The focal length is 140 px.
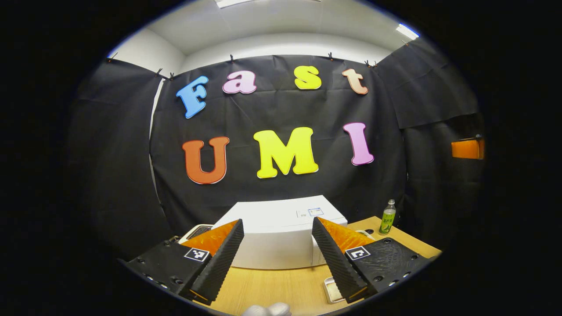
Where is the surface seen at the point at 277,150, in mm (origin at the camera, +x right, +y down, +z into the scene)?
(-16, -59, 788)

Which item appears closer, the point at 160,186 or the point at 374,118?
the point at 160,186

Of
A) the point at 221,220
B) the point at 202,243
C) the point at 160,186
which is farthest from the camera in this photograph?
the point at 160,186

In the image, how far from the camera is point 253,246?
328 mm

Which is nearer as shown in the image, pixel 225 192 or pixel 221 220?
pixel 221 220

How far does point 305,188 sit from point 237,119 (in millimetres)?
609

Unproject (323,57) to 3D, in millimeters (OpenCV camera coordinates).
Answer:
(359, -969, 822)

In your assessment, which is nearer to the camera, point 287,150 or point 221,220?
point 221,220

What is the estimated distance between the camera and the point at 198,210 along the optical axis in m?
0.696

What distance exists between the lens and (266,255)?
0.332 meters

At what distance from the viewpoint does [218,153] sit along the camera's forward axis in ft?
2.441

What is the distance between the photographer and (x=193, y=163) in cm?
71.6

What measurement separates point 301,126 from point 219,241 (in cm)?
79.8

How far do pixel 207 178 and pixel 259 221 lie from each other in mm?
496

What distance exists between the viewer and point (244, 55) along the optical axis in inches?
30.64

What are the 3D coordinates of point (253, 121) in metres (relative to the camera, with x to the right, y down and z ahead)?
(-0.158, -0.257, 0.781)

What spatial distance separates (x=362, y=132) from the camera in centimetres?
77.5

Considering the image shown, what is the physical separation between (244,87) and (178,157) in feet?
2.142

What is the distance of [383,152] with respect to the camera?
0.765 m

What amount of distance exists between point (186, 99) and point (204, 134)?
35.5 centimetres

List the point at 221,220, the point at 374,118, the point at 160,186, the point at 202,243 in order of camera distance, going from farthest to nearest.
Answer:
1. the point at 374,118
2. the point at 160,186
3. the point at 221,220
4. the point at 202,243

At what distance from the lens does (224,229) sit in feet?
0.372

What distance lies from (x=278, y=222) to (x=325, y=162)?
1.751ft
